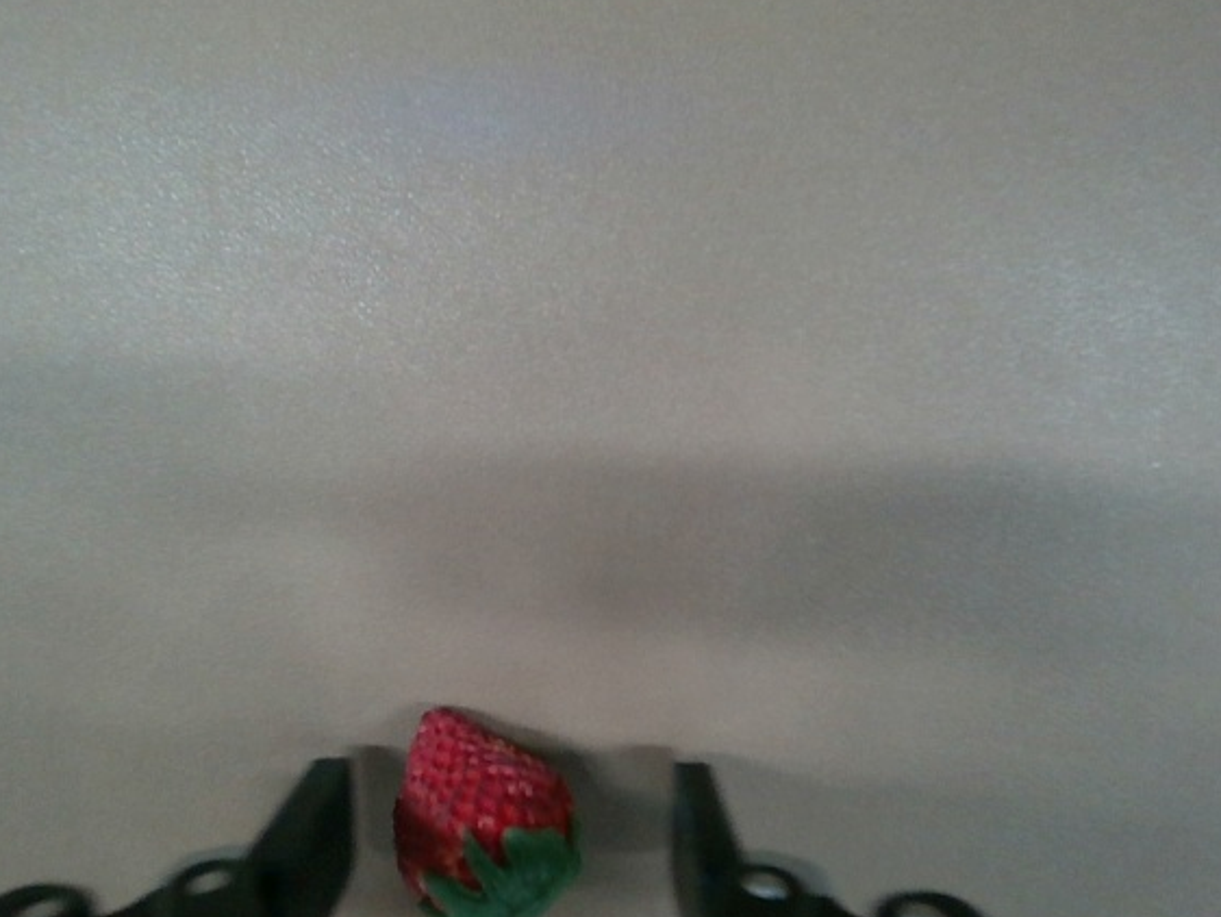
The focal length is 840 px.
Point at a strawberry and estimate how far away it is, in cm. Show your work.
Pixel: (483, 813)
Opposite edges: (400, 792), (564, 885)
Size in pixels = sqrt((564 - 400)^2 + (885 - 792)^2) = 189 px
Real size: about 3.1 cm
Depth = focal length * real size / size in pixels = 840 * 3.1 / 189 = 13.8 cm
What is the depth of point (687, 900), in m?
0.134
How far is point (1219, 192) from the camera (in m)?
0.139
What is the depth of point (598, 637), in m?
0.153
